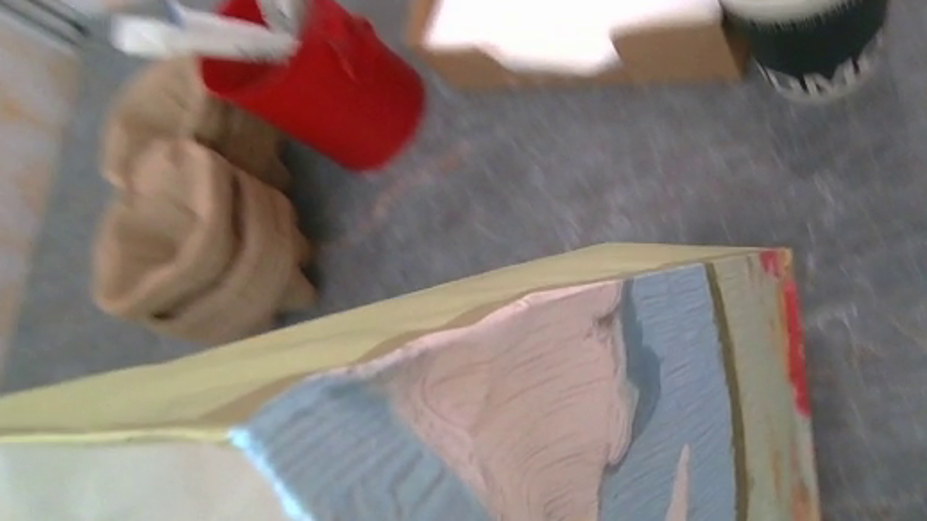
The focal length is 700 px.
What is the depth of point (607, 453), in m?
0.107
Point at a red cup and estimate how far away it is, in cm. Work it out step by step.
Position in the image: (346, 97)
Edges: (282, 132), (362, 20)
Apparent size = √((362 - 282)² + (132 - 20)²) = 138 px
Real size ≈ 8.9 cm
Depth = focal length × real size / apparent size = 700 × 8.9 / 138 = 45.1 cm
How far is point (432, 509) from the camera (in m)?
0.062
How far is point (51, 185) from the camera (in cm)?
71.4
